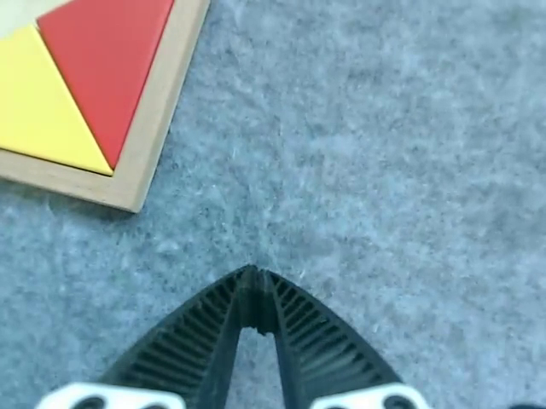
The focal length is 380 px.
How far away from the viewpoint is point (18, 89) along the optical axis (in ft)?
0.45

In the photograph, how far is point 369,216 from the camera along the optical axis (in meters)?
0.14

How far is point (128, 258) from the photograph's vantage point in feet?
0.45

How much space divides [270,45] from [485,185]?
0.10 metres

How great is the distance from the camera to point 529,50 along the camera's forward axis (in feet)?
0.49

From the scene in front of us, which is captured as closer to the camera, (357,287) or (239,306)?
(239,306)

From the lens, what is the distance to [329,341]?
0.09m

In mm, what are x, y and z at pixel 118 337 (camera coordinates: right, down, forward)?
(-56, 45, 131)

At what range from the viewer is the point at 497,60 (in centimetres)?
14.8

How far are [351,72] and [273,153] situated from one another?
0.145 ft

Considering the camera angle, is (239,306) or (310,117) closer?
(239,306)

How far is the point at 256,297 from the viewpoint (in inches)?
4.51

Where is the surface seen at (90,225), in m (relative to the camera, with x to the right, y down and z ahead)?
(-0.069, 0.007, 0.138)

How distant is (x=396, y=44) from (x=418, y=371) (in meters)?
0.12

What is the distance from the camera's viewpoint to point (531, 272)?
5.31 inches

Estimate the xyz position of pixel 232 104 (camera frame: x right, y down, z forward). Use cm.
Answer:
(-1.9, -3.8, 14.6)

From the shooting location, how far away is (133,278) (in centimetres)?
13.5

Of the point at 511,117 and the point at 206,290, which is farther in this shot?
the point at 511,117

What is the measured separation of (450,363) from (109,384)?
0.11 meters

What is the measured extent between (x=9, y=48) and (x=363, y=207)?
14.2 cm

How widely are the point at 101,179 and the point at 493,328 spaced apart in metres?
0.14
